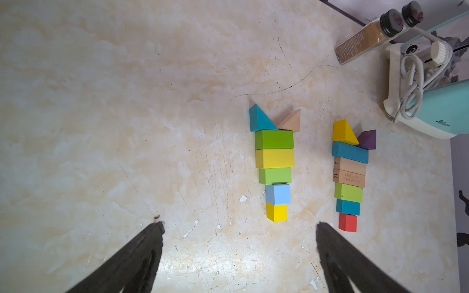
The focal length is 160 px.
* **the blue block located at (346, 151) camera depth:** 343 mm.
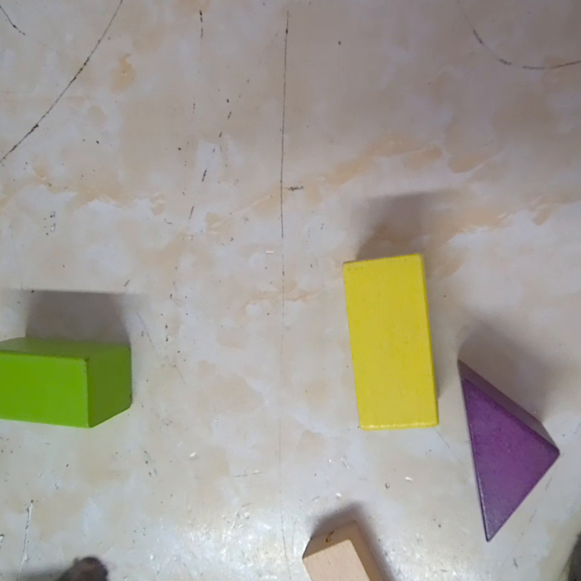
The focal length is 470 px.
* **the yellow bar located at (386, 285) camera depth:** 172 mm.
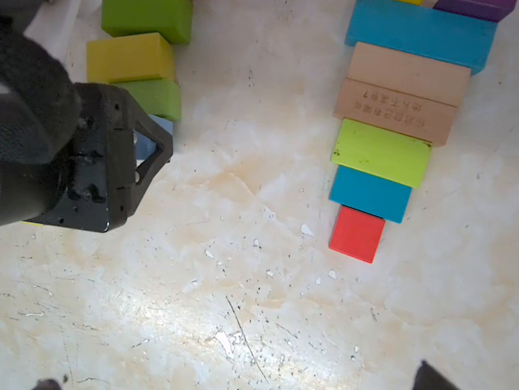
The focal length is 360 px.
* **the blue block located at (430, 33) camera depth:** 237 mm.
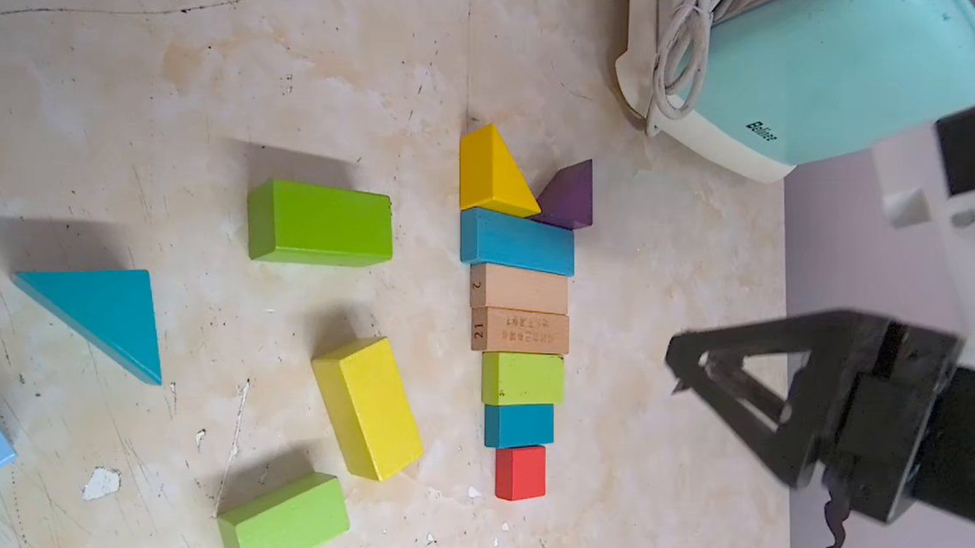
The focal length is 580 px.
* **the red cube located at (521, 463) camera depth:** 357 mm.
